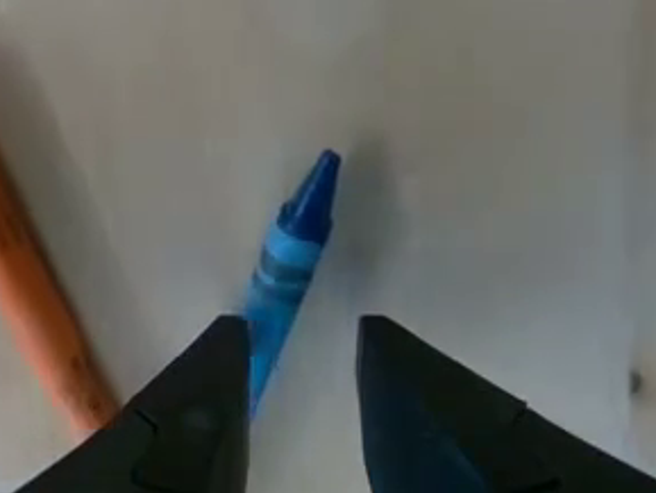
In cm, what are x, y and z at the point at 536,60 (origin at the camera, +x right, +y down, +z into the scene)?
(2.8, -2.5, 10.2)

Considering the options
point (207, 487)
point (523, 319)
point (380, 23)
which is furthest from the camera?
point (523, 319)

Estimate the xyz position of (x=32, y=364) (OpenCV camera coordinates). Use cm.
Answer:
(-5.0, 2.0, 11.9)

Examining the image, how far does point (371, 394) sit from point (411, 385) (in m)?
0.012

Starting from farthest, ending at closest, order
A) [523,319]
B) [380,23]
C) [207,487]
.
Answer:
1. [523,319]
2. [380,23]
3. [207,487]

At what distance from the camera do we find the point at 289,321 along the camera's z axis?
0.382ft

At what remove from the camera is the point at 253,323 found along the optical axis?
0.116 metres

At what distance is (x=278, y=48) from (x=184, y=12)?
0.013 metres

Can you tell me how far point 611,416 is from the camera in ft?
0.458

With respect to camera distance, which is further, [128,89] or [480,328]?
[480,328]

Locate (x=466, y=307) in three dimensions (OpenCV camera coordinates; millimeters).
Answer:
(22, 10, 124)

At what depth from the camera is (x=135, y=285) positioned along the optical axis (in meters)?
0.116

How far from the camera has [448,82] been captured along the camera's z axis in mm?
103

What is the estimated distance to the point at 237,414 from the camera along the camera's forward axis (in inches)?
2.99

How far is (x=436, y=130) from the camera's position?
4.19 inches

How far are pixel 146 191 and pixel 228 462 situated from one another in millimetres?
50

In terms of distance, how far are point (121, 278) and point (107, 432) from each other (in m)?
0.051

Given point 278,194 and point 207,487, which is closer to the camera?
point 207,487

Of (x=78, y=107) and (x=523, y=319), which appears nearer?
(x=78, y=107)

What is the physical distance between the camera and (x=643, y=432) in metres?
0.142

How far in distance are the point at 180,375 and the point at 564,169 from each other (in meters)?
0.064

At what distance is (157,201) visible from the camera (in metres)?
0.109
